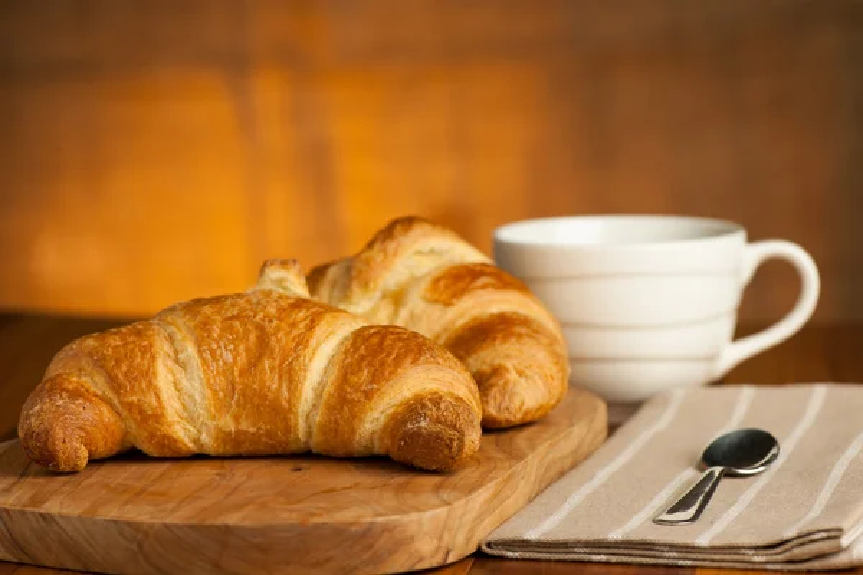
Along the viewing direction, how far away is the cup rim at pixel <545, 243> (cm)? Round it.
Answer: 76 centimetres
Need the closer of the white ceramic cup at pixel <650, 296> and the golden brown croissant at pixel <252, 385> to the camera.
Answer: the golden brown croissant
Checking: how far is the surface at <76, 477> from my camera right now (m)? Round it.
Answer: 0.61 metres
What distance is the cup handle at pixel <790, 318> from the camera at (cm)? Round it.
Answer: 79 centimetres
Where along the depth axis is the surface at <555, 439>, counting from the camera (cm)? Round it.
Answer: 66 centimetres
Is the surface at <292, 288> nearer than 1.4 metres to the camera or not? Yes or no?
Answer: yes
